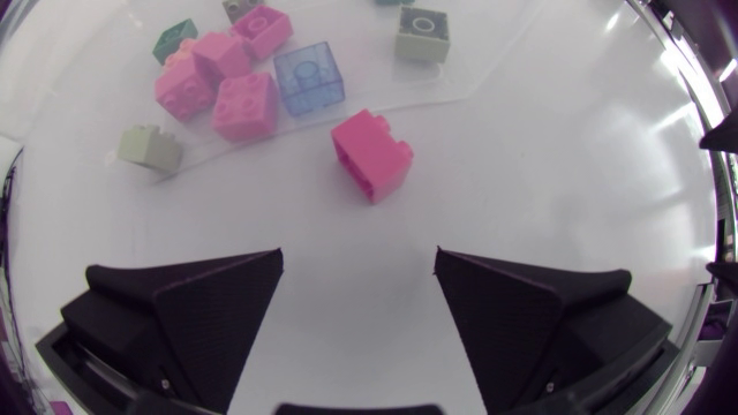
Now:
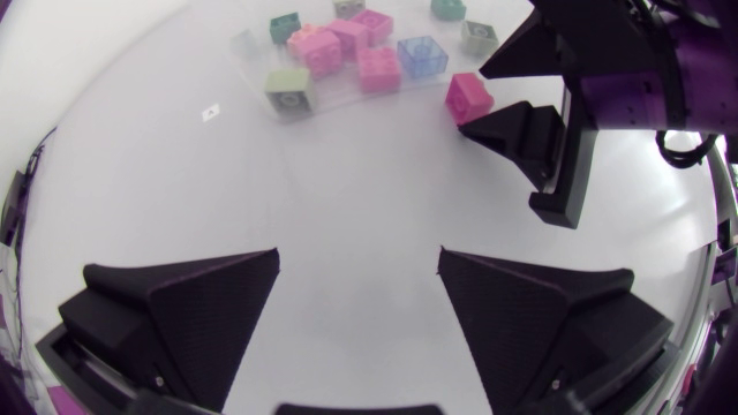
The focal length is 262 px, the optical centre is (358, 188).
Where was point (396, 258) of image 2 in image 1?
[259, 367]
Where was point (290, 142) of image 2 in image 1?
[158, 211]
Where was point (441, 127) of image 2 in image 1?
[329, 194]
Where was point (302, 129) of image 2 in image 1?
[169, 195]
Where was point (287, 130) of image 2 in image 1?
[157, 195]
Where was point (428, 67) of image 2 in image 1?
[315, 98]
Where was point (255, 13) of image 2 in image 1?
[167, 17]
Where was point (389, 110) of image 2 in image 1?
[261, 166]
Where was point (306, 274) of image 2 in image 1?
hidden
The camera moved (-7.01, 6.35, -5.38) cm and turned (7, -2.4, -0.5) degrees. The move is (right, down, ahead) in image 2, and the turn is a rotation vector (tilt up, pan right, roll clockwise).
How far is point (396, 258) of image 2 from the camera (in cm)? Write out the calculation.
In image 1: (259, 367)
Lens distortion: too large to triangulate
Depth by eye ≈ 14.9 cm
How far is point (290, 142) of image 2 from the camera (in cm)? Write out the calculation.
In image 1: (158, 211)
Lens distortion: too large to triangulate
Depth by eye ≈ 18.6 cm
